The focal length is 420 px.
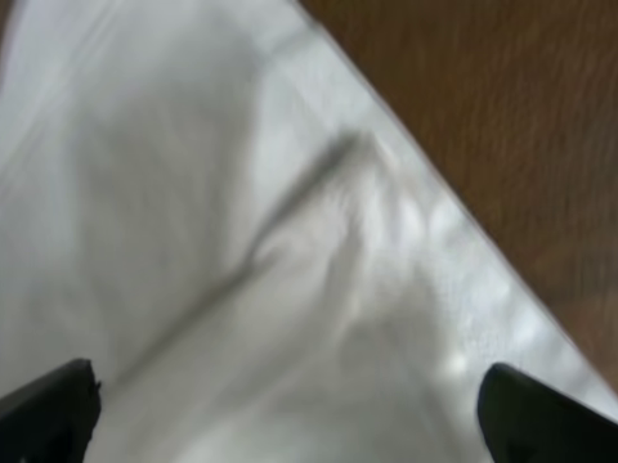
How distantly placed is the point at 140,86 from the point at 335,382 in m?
0.144

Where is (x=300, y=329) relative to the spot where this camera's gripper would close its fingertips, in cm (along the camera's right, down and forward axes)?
(0.2, 0.1, 5.4)

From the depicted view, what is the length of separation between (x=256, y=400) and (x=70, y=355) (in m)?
0.101

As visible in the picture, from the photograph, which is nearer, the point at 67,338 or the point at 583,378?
the point at 583,378

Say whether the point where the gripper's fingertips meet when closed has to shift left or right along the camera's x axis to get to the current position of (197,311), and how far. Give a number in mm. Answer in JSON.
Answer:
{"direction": "left", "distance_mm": 40}

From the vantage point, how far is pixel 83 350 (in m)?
0.189

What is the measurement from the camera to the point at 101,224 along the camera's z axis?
18.4cm

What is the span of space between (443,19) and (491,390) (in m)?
0.107

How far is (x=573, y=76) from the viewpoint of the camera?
0.118m

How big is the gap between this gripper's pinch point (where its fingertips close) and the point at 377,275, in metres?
0.056

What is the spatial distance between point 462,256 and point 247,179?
8.0 cm

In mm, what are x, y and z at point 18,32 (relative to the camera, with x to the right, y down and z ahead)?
(-148, -102, 204)

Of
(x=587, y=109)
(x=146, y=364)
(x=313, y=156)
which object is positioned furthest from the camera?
(x=146, y=364)

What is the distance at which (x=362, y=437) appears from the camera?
0.463 ft

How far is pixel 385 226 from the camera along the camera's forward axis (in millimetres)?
138

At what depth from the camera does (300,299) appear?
149mm

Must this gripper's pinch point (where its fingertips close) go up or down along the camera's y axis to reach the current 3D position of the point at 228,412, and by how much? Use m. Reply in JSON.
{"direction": "down", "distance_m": 0.036}

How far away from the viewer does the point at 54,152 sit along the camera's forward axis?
195 mm

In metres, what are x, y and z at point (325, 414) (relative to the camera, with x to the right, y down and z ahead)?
(0.006, 0.064, 0.146)

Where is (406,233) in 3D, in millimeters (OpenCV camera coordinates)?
(31, 1, 135)

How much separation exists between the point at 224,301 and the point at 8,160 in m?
0.147

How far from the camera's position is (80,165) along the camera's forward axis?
0.188 metres

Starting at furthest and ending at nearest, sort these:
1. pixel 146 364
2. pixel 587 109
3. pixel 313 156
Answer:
pixel 146 364
pixel 313 156
pixel 587 109

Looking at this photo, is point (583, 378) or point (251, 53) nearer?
point (583, 378)

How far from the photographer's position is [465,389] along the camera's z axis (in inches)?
5.08

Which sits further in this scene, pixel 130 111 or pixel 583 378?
pixel 130 111

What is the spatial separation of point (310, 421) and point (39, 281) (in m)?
0.150
